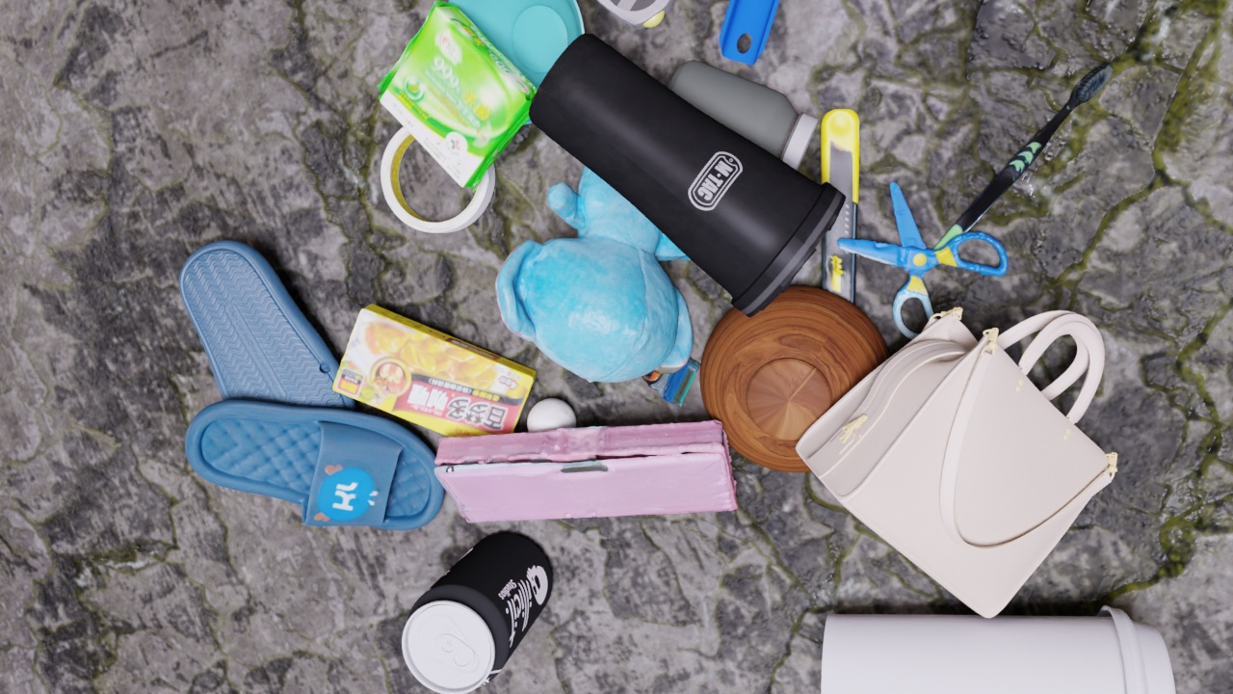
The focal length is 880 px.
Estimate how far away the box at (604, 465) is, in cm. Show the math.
Opposite edges: (436, 478), (730, 463)
Actual size across the line of sight ≈ 23.4 cm
Size in the image = √((730 − 436)² + (478 − 463)²) = 294 px
Distance from the camera = focal length × actual size / size in the image = 880 × 23.4 / 294 = 70.0 cm
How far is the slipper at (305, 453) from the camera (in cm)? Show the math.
Opposite edges: (186, 454), (438, 480)
Actual size across the line of sight ≈ 21.0 cm
Size in the image = √((438 − 186)² + (480 − 454)²) = 253 px
Distance from the camera = focal length × actual size / size in the image = 880 × 21.0 / 253 = 73.0 cm
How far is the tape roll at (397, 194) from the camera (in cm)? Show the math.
Opposite edges: (380, 164), (487, 208)
Actual size across the line of sight ≈ 9.6 cm
Size in the image = √((487 − 380)² + (208 − 164)²) = 116 px
Distance from the camera = focal length × actual size / size in the image = 880 × 9.6 / 116 = 72.8 cm
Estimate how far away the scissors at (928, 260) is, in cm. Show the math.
Opposite edges: (841, 238), (913, 338)
Actual size across the line of sight ≈ 9.2 cm
Size in the image = √((913 − 841)² + (338 − 238)²) = 123 px
Distance from the camera = focal length × actual size / size in the image = 880 × 9.2 / 123 = 65.8 cm
